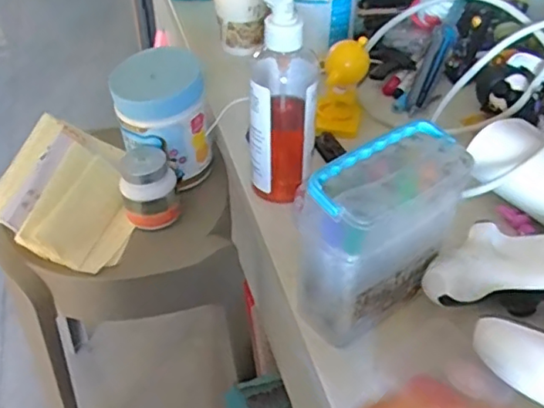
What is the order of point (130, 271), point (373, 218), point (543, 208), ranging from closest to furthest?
point (373, 218), point (543, 208), point (130, 271)

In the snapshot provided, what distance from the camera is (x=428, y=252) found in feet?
1.40

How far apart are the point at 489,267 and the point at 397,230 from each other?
9.3 centimetres

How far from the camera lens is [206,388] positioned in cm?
114.3

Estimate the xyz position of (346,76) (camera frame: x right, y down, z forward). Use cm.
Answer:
(7.3, -12.5, 58.8)

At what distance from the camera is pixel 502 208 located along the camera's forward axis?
51.7cm

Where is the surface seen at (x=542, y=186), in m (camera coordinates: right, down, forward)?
(0.209, -0.014, 0.472)

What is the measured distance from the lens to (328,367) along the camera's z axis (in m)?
0.44

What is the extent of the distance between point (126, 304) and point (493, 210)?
35.7cm

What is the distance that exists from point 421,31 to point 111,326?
706 mm

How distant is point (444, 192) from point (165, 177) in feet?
0.97

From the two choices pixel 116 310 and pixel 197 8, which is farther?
pixel 197 8

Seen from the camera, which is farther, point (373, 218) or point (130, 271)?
point (130, 271)

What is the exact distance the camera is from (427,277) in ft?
1.37

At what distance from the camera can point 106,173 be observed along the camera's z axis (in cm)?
63.6

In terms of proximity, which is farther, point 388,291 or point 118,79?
point 118,79

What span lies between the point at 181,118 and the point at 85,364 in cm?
63.1

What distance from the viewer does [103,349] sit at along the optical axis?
104.9 cm

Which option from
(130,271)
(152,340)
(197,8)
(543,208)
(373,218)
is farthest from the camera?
(152,340)

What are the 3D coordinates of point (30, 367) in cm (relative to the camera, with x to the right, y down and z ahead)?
(-42.8, 29.0, 102.8)

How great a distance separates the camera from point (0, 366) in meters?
1.03

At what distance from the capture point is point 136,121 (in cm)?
58.6

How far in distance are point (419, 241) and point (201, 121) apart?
0.966 ft
